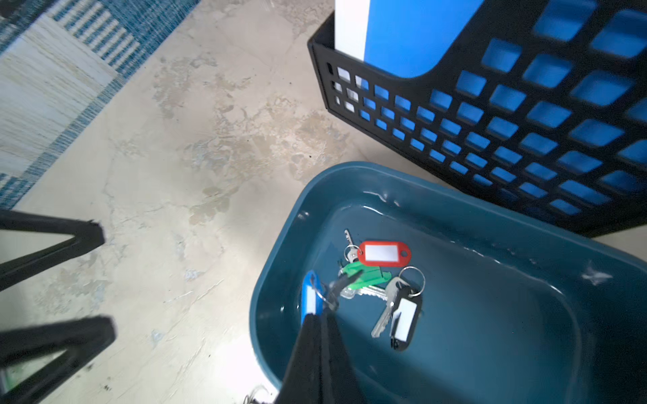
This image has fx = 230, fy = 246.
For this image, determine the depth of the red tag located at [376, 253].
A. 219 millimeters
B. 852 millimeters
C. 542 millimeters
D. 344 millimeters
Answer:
A. 219 millimeters
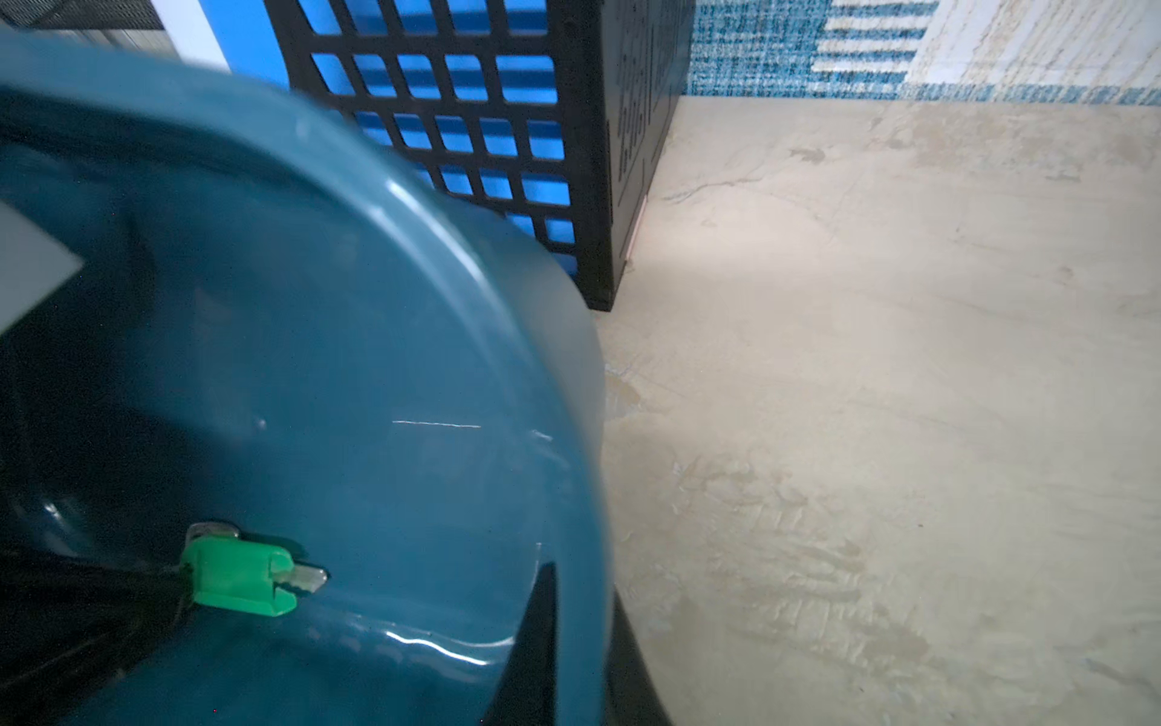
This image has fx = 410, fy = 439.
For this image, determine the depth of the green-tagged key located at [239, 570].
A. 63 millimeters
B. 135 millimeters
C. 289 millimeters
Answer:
B. 135 millimeters
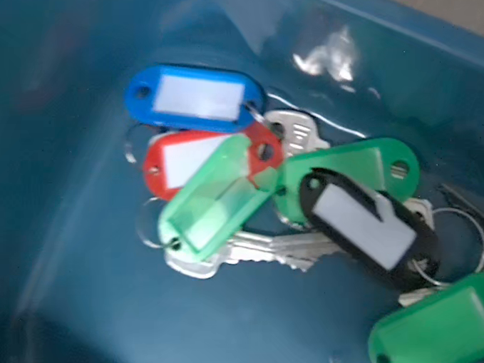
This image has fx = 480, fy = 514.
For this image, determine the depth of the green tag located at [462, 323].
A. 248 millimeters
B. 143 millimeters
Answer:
B. 143 millimeters
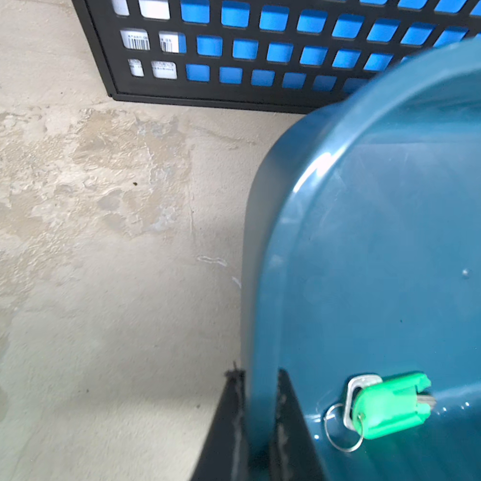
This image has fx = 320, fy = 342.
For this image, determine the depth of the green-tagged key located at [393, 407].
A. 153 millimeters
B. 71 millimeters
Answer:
A. 153 millimeters
